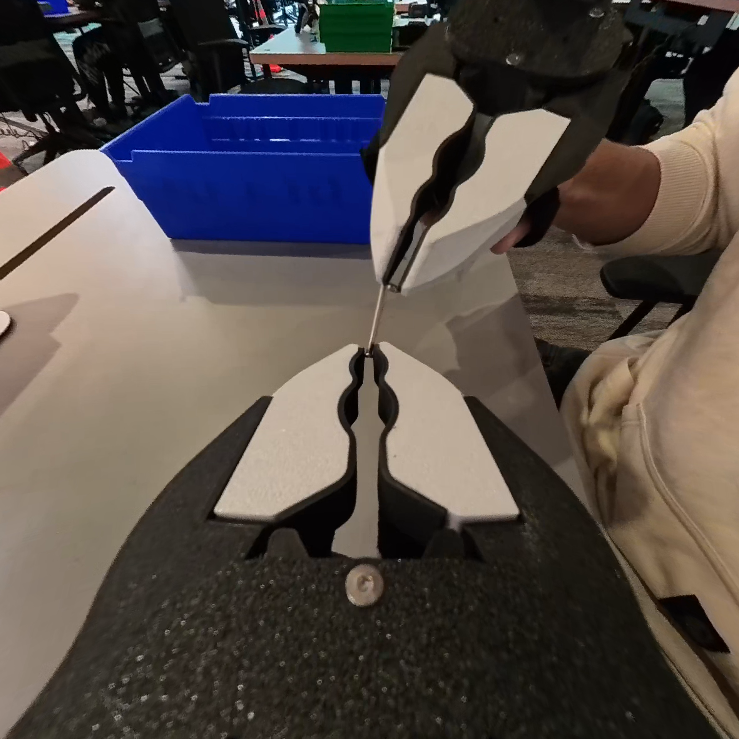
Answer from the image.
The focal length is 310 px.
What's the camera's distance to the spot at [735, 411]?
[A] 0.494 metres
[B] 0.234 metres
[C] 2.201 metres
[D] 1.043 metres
B
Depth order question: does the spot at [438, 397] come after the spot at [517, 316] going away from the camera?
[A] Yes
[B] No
B
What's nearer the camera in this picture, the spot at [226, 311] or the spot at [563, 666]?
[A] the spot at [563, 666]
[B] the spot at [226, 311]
A
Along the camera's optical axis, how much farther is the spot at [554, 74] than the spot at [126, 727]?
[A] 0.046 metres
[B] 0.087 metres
B
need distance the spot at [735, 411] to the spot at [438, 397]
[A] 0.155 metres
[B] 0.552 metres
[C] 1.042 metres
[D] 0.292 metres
D
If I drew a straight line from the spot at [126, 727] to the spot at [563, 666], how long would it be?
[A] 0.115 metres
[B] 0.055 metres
B
